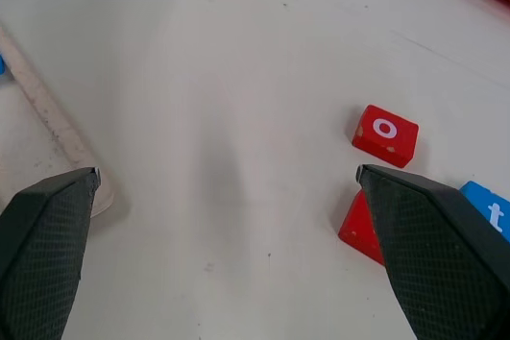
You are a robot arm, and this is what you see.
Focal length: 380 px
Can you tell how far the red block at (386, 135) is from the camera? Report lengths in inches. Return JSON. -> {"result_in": 8.0}
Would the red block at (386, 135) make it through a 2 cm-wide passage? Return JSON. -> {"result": false}
